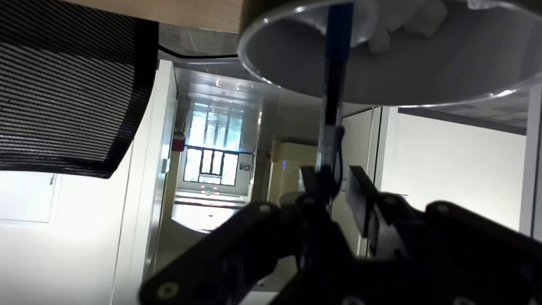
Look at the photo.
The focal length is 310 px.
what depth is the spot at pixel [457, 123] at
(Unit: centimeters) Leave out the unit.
349.8

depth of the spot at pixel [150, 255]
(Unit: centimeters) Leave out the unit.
314.2

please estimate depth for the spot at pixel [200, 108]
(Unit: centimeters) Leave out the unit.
444.5

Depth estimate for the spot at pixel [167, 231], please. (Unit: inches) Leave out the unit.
165.6

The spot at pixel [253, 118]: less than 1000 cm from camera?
Yes.

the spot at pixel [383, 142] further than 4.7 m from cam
No.

